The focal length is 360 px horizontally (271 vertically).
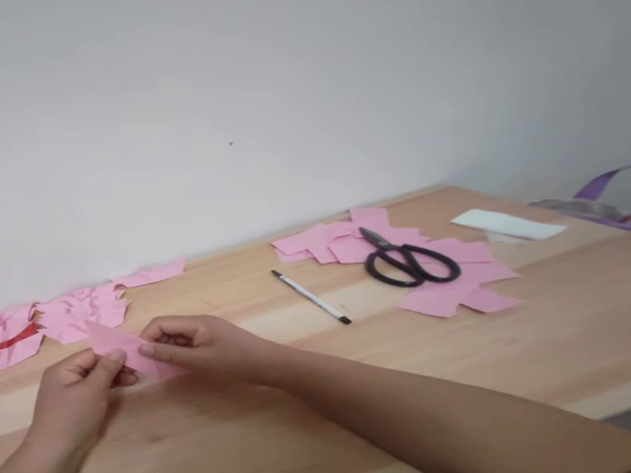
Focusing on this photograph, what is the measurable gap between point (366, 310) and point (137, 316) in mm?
261

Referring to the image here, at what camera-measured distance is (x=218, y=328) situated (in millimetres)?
302

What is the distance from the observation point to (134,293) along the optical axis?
448 millimetres

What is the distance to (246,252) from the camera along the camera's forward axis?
555mm

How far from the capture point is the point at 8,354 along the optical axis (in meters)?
0.305

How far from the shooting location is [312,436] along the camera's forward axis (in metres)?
0.310

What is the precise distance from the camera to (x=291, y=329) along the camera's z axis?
0.420 m

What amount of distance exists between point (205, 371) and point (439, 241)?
0.404 m

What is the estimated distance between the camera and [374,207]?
0.696 metres

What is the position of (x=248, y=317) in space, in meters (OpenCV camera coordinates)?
(-0.064, 0.121, 0.430)

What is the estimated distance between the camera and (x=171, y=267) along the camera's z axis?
50.3cm

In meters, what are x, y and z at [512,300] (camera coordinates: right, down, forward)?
(0.182, 0.094, 0.505)

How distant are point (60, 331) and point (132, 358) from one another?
16.1cm

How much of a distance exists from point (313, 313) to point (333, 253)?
0.143 metres

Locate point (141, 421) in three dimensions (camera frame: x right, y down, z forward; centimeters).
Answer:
(-13.8, 22.7, 28.1)

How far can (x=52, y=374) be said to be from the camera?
0.225 metres
